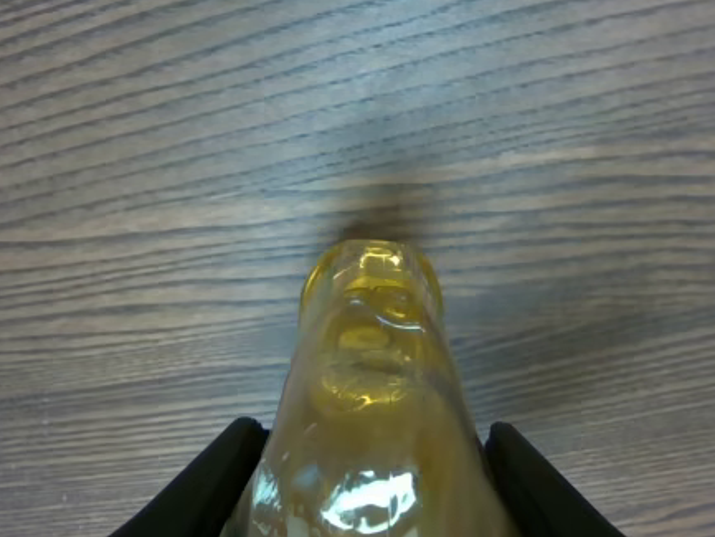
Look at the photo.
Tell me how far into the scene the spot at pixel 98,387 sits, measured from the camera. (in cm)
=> The depth of the spot at pixel 98,387 is 23.9 cm.
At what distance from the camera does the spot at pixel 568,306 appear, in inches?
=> Measured from the camera, the spot at pixel 568,306 is 8.7 in away.
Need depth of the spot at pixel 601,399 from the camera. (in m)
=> In camera coordinates, the spot at pixel 601,399 has a depth of 0.229 m.
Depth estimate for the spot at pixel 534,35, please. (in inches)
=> The spot at pixel 534,35 lies at roughly 7.9 in from the camera.
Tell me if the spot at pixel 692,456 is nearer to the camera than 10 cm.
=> nope
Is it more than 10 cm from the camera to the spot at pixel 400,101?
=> yep
